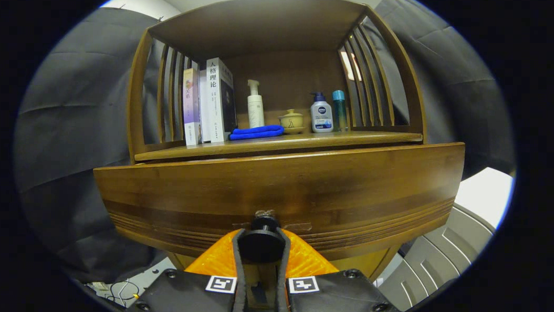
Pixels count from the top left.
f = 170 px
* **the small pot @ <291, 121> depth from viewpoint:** 0.482 metres
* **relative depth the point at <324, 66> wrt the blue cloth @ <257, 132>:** 0.113 metres
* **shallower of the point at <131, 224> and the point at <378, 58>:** The point at <131, 224>
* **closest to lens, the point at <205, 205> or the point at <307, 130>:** The point at <205, 205>
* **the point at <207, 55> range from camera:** 0.485 metres
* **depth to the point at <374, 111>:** 0.392 metres
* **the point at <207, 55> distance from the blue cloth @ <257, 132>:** 0.408 metres
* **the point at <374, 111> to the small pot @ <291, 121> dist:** 0.238 metres
